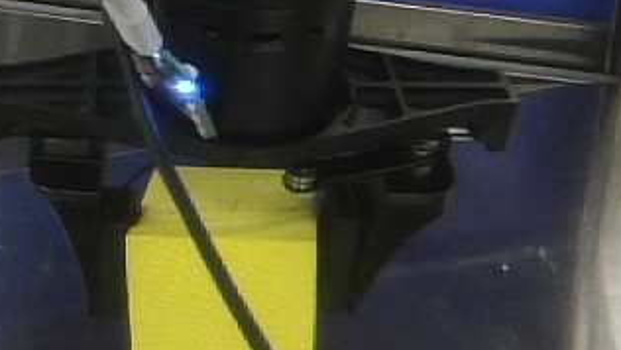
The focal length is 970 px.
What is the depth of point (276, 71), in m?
0.255
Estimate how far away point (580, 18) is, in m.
0.720
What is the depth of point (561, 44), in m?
0.701
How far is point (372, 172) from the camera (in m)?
0.286
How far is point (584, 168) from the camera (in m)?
0.739
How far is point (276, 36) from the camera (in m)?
0.248
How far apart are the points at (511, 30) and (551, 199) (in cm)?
14.6
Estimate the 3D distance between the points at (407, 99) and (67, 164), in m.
0.105
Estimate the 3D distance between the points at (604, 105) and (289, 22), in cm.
52.7
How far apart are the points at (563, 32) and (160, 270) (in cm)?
50.8
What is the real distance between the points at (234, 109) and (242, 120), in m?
0.004
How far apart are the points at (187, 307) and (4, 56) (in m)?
0.395
